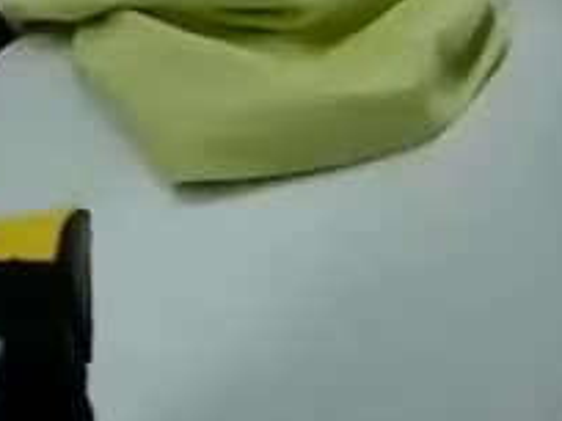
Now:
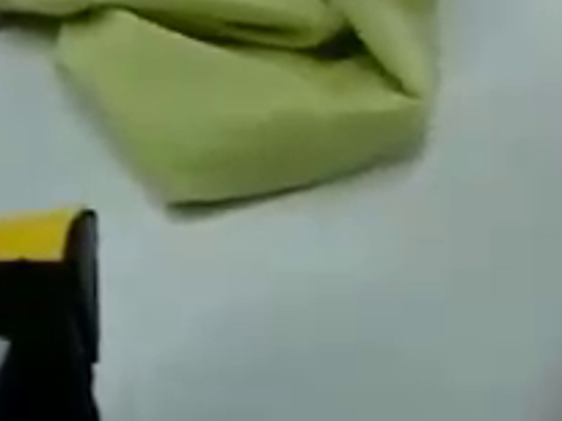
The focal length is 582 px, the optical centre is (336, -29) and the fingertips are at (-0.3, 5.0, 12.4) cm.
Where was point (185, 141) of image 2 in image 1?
[199, 130]
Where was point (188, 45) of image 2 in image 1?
[195, 40]
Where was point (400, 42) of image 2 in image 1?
[404, 21]
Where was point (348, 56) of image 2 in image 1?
[351, 36]
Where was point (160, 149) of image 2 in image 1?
[174, 139]
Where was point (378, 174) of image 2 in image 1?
[389, 149]
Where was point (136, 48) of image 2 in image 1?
[146, 46]
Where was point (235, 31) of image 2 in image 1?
[240, 19]
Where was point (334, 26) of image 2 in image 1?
[335, 4]
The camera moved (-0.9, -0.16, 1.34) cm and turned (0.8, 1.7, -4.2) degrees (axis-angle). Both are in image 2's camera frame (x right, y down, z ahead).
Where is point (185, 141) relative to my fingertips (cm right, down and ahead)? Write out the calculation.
Same point in image 1: (199, 130)
Lens distortion: too large to triangulate
Depth by eye ≈ 20.5 cm
Right of the camera ≈ -5.6 cm
Down from the camera ≈ 6.3 cm
From the fingertips = (right, down, depth) - fingertips = (-5.6, 6.3, 20.5) - (-0.3, 5.0, 12.4) = (-5.3, 1.3, 8.1) cm
Between the fingers? no
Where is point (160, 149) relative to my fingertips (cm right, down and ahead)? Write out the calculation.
Same point in image 1: (174, 139)
Lens distortion: too large to triangulate
Depth by eye ≈ 20.2 cm
Right of the camera ≈ -6.6 cm
Down from the camera ≈ 6.6 cm
From the fingertips = (right, down, depth) - fingertips = (-6.6, 6.6, 20.2) - (-0.3, 5.0, 12.4) = (-6.3, 1.6, 7.8) cm
Between the fingers? no
